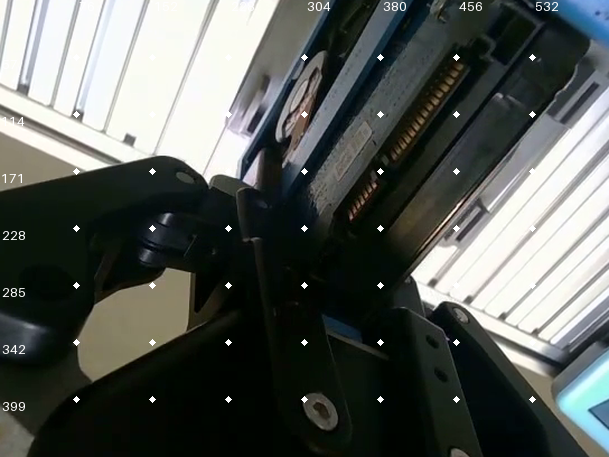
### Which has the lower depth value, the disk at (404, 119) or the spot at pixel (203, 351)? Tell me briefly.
The spot at pixel (203, 351), I think.

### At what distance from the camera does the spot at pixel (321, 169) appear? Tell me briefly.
12.7 cm, roughly.

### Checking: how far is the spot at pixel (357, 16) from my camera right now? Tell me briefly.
Roughly 14.8 cm from the viewpoint.

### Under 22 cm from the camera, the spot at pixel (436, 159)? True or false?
True.

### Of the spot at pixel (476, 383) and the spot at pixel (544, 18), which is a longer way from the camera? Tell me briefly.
The spot at pixel (476, 383) is further.

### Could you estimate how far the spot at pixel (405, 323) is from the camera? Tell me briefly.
Approximately 10.1 cm.

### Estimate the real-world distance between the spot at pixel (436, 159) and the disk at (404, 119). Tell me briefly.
I get 1.2 cm.

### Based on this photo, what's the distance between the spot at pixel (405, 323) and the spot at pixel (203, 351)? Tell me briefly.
Roughly 4.7 cm.

